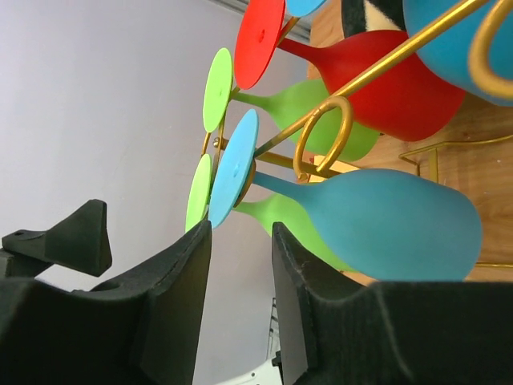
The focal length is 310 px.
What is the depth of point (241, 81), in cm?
22.4
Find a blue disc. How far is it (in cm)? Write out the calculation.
Pixel: (237, 156)
Edges: (214, 227), (253, 109)
Size in the image = √((253 − 214)² + (227 − 109)²) = 124 px
Actual size ≈ 7.2 cm
Distance = focal length × actual size / size in the image = 310 × 7.2 / 124 = 18.0 cm
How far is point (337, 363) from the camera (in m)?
0.051
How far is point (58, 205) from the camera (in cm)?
60.3
